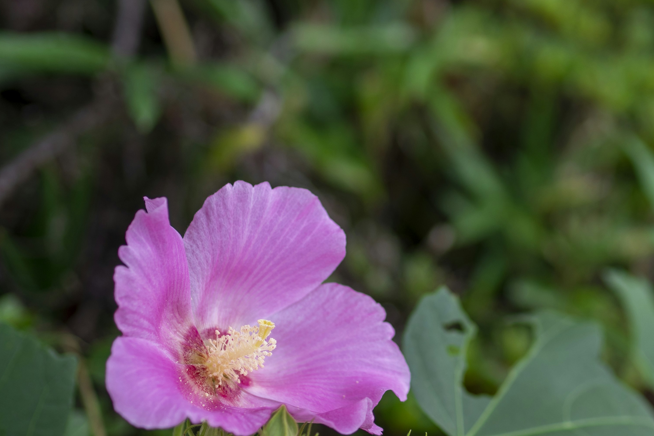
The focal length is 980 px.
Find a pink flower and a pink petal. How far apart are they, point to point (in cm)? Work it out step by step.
Pink flower: pixel (237, 316), depth ≈ 34.3 cm
Pink petal: pixel (172, 393), depth ≈ 28.5 cm
Offset in the image plane ≈ 1.9 cm
Depth offset = 34.3 - 28.5 = 5.8 cm
Distance = √(offset in the image plane² + depth offset²) = √(1.9² + 5.8²) = 6.1 cm
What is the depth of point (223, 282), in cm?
33.4
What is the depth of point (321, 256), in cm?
33.1
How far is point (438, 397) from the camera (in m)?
0.385
